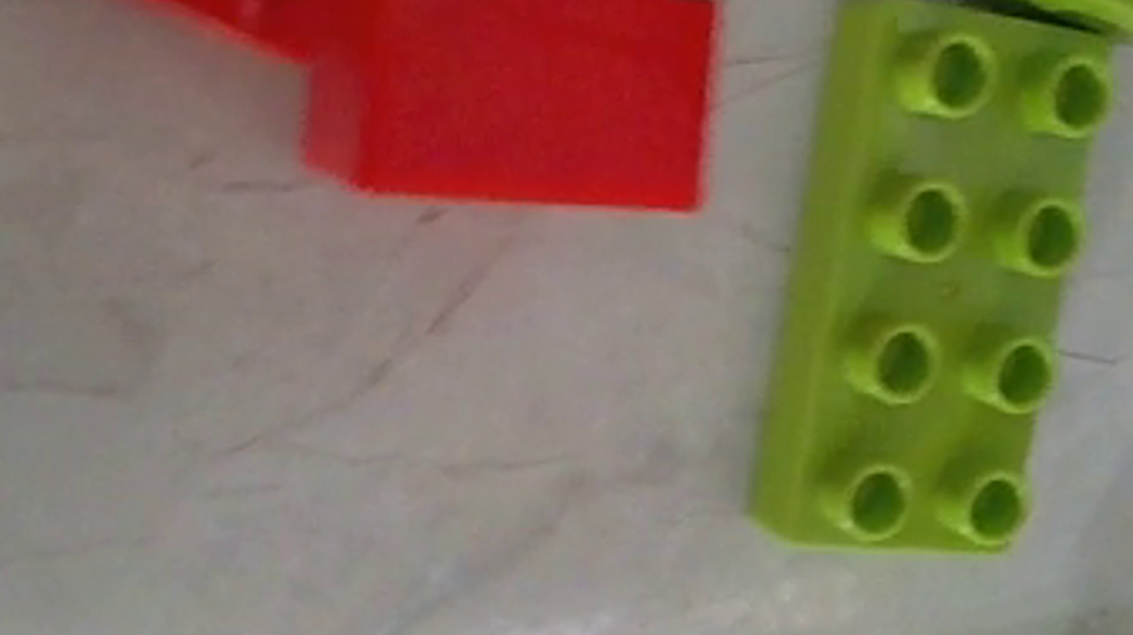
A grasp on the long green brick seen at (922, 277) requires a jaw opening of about 3.2 cm.
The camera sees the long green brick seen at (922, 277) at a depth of 15.0 cm.
